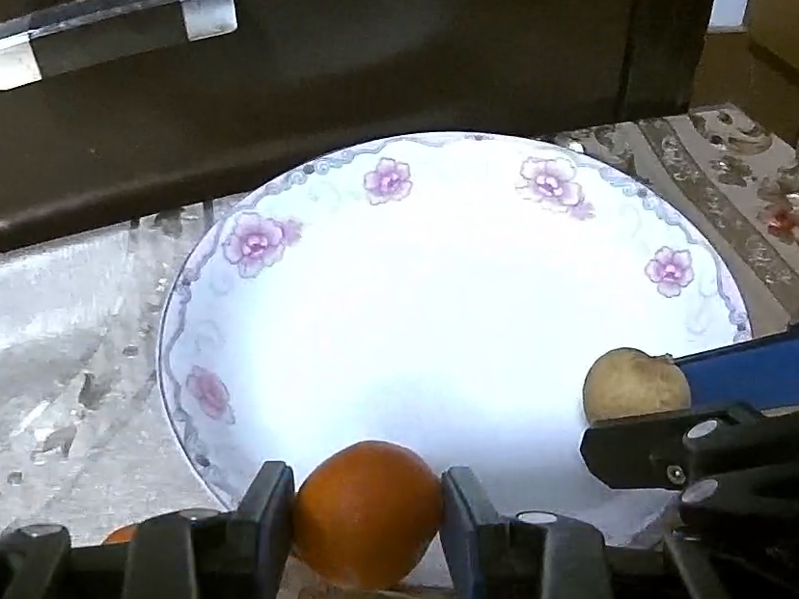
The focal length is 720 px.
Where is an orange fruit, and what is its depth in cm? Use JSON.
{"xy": [366, 513], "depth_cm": 13.4}
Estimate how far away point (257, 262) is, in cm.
24.8
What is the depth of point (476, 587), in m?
0.11
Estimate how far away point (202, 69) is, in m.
0.26
